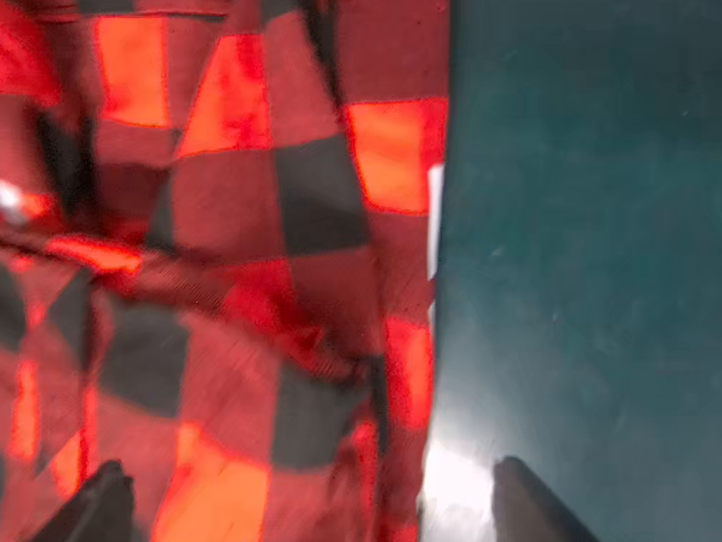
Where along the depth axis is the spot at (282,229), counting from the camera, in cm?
about 17.2 cm

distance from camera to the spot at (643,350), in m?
about 0.180 m

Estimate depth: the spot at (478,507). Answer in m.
about 0.208 m

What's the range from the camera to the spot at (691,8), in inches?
about 6.0 in

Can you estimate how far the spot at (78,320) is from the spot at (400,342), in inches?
about 4.8 in

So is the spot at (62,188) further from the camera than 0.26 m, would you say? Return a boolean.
false

